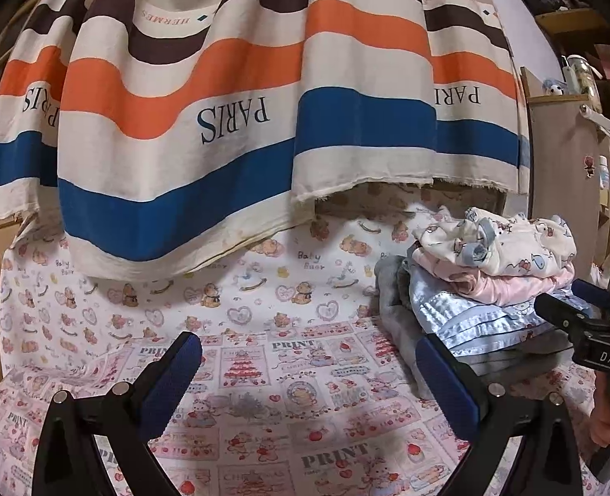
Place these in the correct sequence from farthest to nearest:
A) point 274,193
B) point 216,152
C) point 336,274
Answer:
1. point 336,274
2. point 274,193
3. point 216,152

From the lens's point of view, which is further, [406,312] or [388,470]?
[406,312]

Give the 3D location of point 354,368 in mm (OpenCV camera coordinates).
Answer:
(54, 130, 251)

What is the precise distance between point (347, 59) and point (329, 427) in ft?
1.171

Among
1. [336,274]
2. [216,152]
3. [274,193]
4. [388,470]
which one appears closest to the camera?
[388,470]

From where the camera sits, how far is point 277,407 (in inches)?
7.70

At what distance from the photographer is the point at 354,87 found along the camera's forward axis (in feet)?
0.759

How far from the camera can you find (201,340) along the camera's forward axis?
291 mm

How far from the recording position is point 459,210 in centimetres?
49.5

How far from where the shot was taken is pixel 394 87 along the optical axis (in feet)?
0.827

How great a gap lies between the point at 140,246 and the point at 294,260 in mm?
194

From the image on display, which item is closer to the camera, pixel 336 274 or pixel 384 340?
pixel 384 340

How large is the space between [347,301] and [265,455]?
0.864 ft

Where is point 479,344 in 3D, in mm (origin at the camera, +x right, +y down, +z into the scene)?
(168, 90, 190)

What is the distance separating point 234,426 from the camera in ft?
0.555

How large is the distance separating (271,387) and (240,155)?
0.253 m

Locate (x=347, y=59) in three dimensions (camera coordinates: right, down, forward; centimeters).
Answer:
(4.6, -20.6, 21.8)

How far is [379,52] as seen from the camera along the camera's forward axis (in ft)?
0.778

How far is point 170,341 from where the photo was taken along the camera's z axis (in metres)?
0.283

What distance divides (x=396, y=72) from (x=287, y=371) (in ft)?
1.228

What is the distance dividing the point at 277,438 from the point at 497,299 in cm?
24.1

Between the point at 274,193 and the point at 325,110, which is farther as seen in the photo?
the point at 274,193

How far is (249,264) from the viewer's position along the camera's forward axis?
32.7 centimetres
